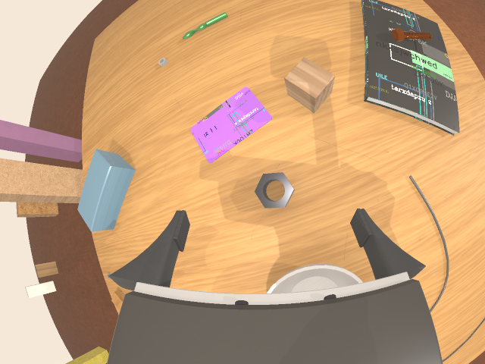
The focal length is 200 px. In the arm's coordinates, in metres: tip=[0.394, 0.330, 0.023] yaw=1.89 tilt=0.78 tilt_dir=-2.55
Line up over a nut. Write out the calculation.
Nut: at (262, 190)
Going straight down, the gripper lands at: (286, 209)
Error right in the image ≈ -0.020 m
Error up in the image ≈ 0.018 m
Image right, in the arm's axes = (cos(yaw), sin(yaw)) = (cos(1.89), sin(1.89)) = (-0.314, 0.949)
Image up, in the arm's axes = (-sin(yaw), cos(yaw)) = (-0.949, -0.314)
Move = error right * image right + error up * image up = -0.020 * (-0.314, 0.949) + 0.018 * (-0.949, -0.314) = (-0.011, -0.025) m
Goal = tip + move = (0.394, 0.330) + (-0.011, -0.025) = (0.383, 0.305) m
Distance to move = sqrt((-0.011)^2 + (-0.025)^2) = 0.027 m
Lined up before moving (within 0.02 m)? 0.027 >= 0.02, so no
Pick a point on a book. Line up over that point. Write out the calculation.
Book: at (408, 67)
Going straight down, the gripper lands at: (286, 209)
Error right in the image ≈ 0.159 m
Error up in the image ≈ 0.155 m
Image right, in the arm's axes = (cos(yaw), sin(yaw)) = (cos(1.89), sin(1.89)) = (-0.314, 0.949)
Image up, in the arm's axes = (-sin(yaw), cos(yaw)) = (-0.949, -0.314)
Move = error right * image right + error up * image up = 0.159 * (-0.314, 0.949) + 0.155 * (-0.949, -0.314) = (-0.197, 0.102) m
Goal = tip + move = (0.394, 0.330) + (-0.197, 0.102) = (0.197, 0.432) m
Distance to move = sqrt((-0.197)^2 + 0.102^2) = 0.222 m
Lined up before moving (within 0.02 m)? 0.222 >= 0.02, so no
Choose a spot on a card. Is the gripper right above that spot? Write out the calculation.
Card: at (229, 124)
Going straight down, the gripper lands at: (286, 209)
Error right in the image ≈ -0.060 m
Error up in the image ≈ 0.093 m
Image right, in the arm's axes = (cos(yaw), sin(yaw)) = (cos(1.89), sin(1.89)) = (-0.314, 0.949)
Image up, in the arm's axes = (-sin(yaw), cos(yaw)) = (-0.949, -0.314)
Move = error right * image right + error up * image up = -0.060 * (-0.314, 0.949) + 0.093 * (-0.949, -0.314) = (-0.069, -0.086) m
Goal = tip + move = (0.394, 0.330) + (-0.069, -0.086) = (0.325, 0.244) m
Distance to move = sqrt((-0.069)^2 + (-0.086)^2) = 0.110 m
Lined up (within 0.02 m)? 0.110 >= 0.02, so no
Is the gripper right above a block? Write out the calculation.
Block: at (309, 84)
Going straight down, the gripper lands at: (286, 209)
Error right in the image ≈ 0.030 m
Error up in the image ≈ 0.112 m
Image right, in the arm's axes = (cos(yaw), sin(yaw)) = (cos(1.89), sin(1.89)) = (-0.314, 0.949)
Image up, in the arm's axes = (-sin(yaw), cos(yaw)) = (-0.949, -0.314)
Move = error right * image right + error up * image up = 0.030 * (-0.314, 0.949) + 0.112 * (-0.949, -0.314) = (-0.116, -0.007) m
Goal = tip + move = (0.394, 0.330) + (-0.116, -0.007) = (0.278, 0.323) m
Distance to move = sqrt((-0.116)^2 + (-0.007)^2) = 0.116 m
Lined up (within 0.02 m)? 0.116 >= 0.02, so no
